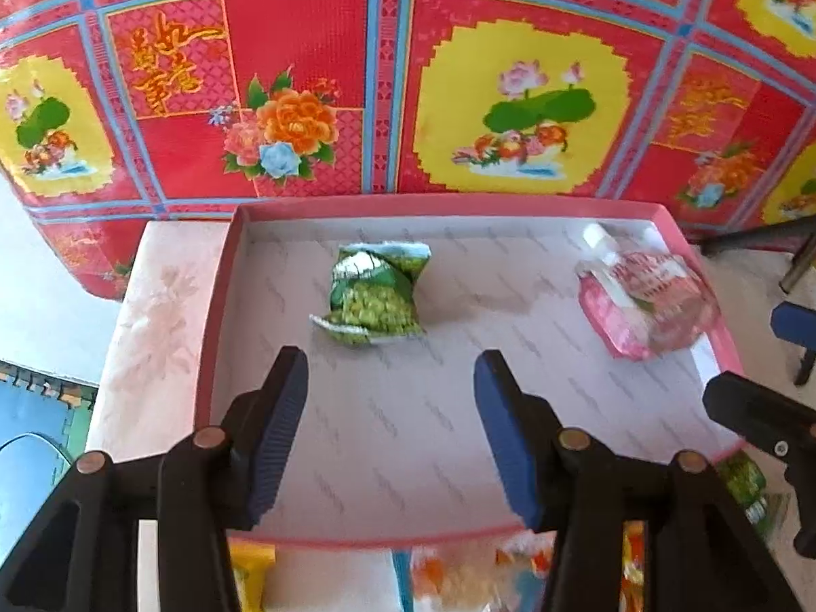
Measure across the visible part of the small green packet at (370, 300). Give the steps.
Physical span ≈ 5.1 cm
Edge pixels: (370, 243), (370, 343)
Span in the image = 343 − 243 = 100 px
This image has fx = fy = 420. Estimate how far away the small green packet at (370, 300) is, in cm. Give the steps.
Depth = focal length × physical span ÷ span in the image = 420 × 5.1 ÷ 100 = 21.4 cm
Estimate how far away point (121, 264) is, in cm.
29.1
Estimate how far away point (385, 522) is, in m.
0.15
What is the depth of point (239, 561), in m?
0.13
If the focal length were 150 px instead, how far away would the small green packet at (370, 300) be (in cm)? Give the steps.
Depth = focal length × physical span ÷ span in the image = 150 × 5.1 ÷ 100 = 7.7 cm
